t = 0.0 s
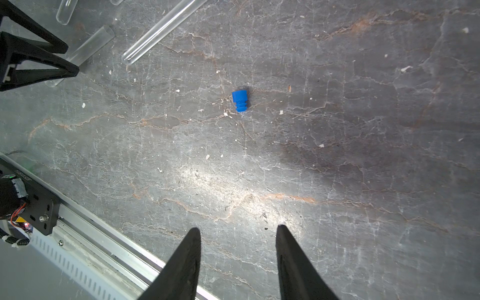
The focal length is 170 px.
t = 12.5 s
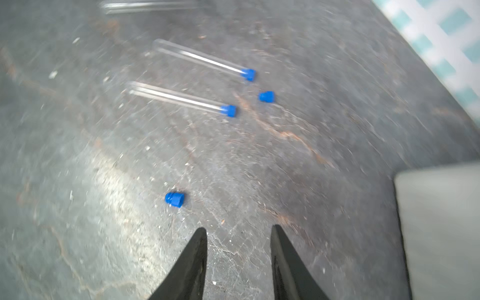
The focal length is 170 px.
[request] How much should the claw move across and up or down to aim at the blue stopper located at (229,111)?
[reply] The end effector points straight at the blue stopper located at (229,111) after shifting 1.2cm left and 2.0cm up.
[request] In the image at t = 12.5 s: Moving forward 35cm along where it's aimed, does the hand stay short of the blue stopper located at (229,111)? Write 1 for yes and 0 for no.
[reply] 0
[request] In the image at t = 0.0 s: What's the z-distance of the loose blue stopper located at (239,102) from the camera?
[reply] The loose blue stopper located at (239,102) is at a depth of 18.4cm.
